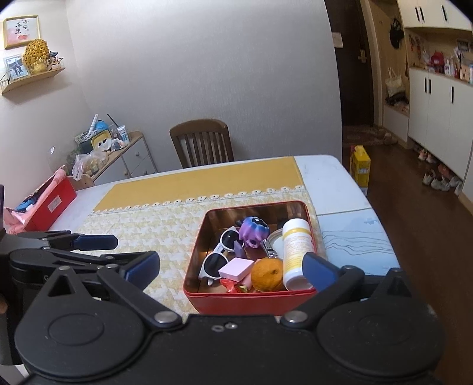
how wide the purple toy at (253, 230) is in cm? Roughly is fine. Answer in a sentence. The span of the purple toy at (253, 230) from edge to edge is 4cm.
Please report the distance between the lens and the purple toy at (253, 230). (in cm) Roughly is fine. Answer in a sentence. The estimated depth of the purple toy at (253, 230) from the camera is 35cm.
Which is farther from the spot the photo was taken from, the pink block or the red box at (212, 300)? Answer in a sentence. Given the pink block and the red box at (212, 300), the farther one from the lens is the pink block.
